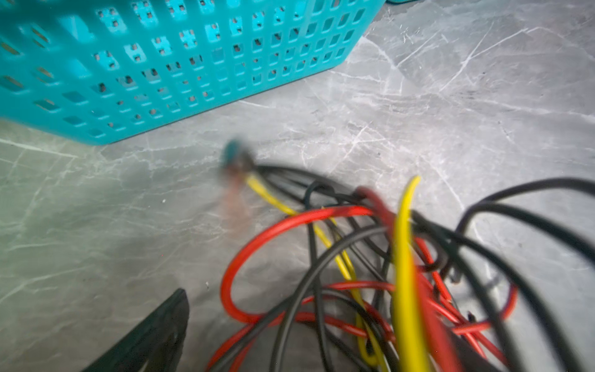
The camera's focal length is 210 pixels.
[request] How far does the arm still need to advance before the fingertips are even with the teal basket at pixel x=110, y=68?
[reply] 3.3 cm along the approach axis.
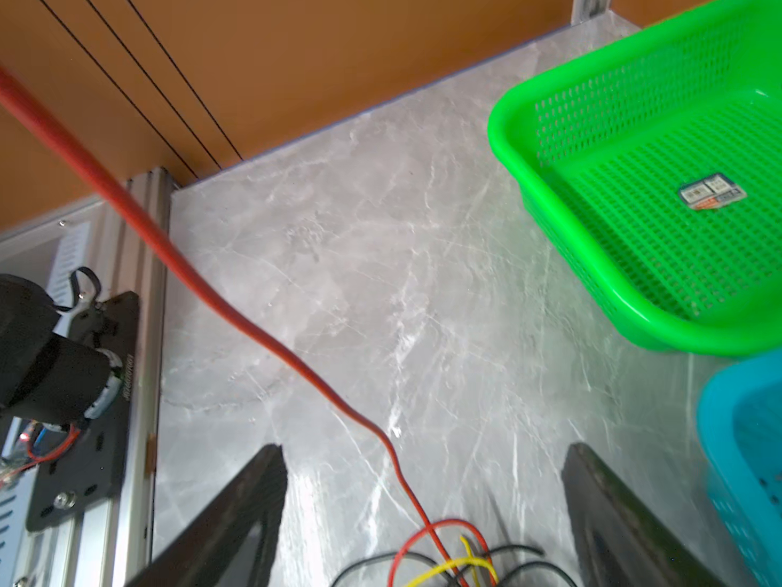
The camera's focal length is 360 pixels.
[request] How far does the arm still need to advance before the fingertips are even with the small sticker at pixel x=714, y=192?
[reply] 28.5 cm along the approach axis.
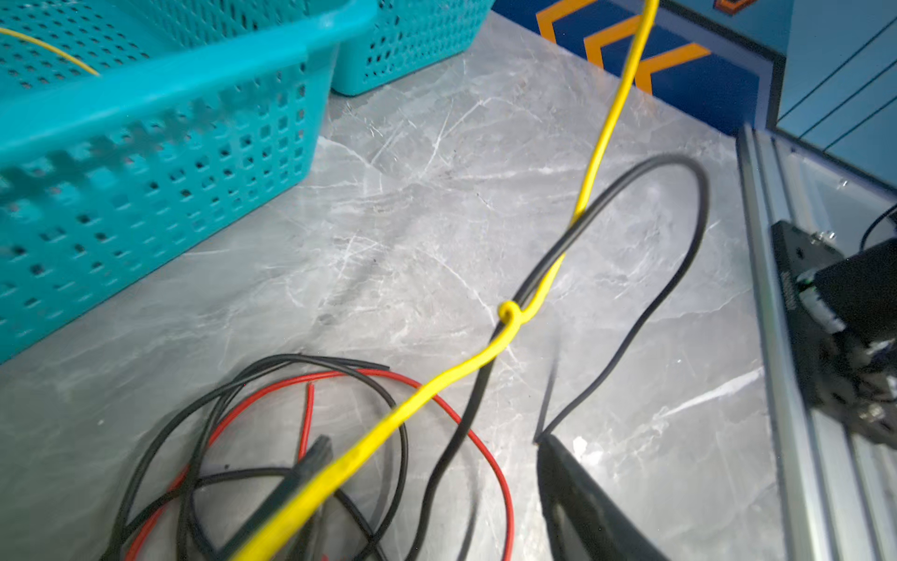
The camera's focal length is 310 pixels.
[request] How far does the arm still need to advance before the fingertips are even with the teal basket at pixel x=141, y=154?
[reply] 5.4 cm along the approach axis.
